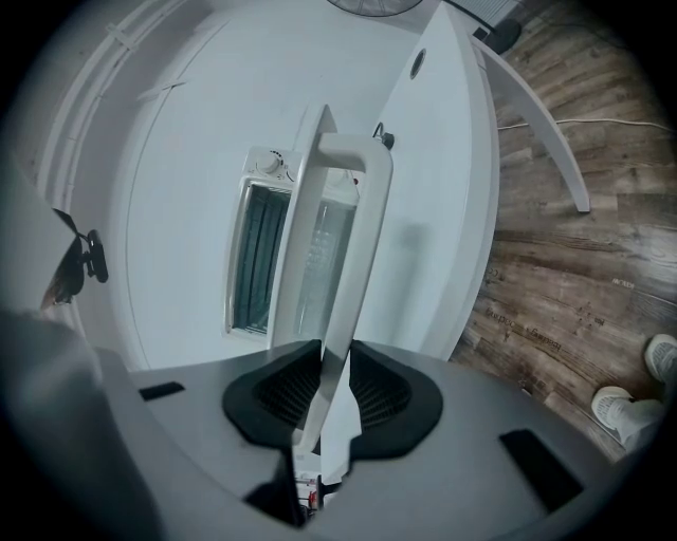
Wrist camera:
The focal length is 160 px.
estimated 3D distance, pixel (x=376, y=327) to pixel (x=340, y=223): 8 inches
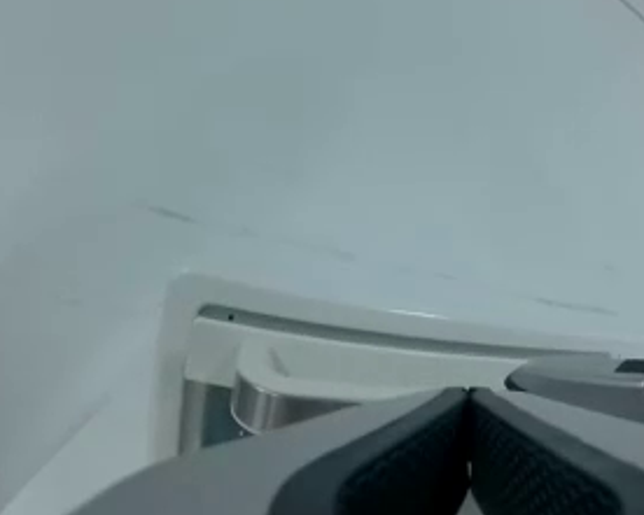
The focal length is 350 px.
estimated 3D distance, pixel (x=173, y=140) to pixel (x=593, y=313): 37 inches
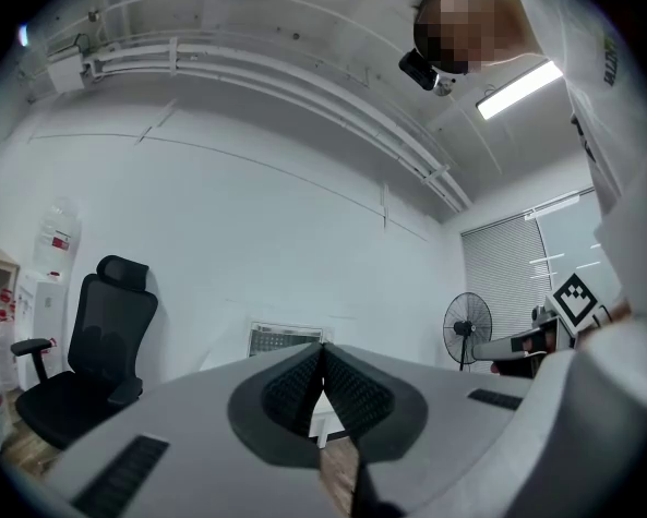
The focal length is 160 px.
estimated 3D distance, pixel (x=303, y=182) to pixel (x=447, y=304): 95 inches
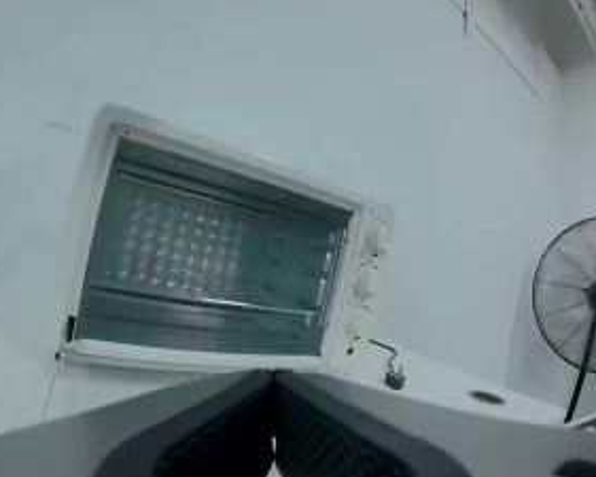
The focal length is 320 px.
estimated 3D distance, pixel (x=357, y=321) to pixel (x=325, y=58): 29 inches
